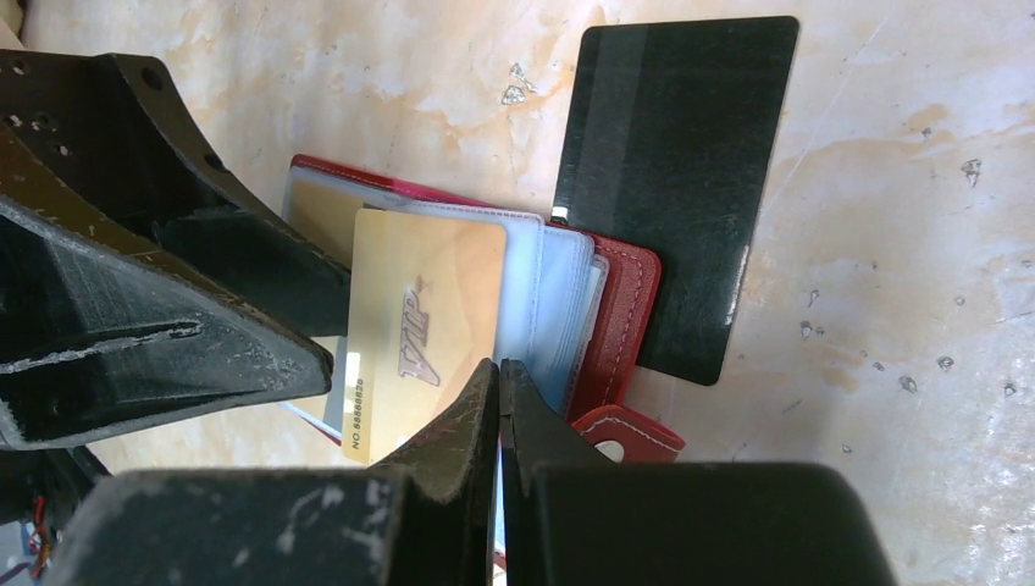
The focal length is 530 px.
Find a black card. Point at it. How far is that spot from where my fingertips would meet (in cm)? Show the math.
Where the fingertips would meet: at (503, 369), depth ≈ 14.9 cm
Black card: at (680, 82), depth ≈ 12.8 cm
Forward = object depth - fingertip depth = 12.8 - 14.9 = -2.1 cm
Right of the fingertips ≈ 4.3 cm
Down from the fingertips ≈ -7.2 cm
Distance = sqrt(forward^2 + right^2 + down^2) = sqrt((-2.1)^2 + 4.3^2 + (-7.2)^2) = 8.6 cm
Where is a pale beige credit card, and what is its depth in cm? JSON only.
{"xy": [425, 259], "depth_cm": 15.9}
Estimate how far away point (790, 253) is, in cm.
11.6
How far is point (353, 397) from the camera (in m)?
0.18
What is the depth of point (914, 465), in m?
0.11
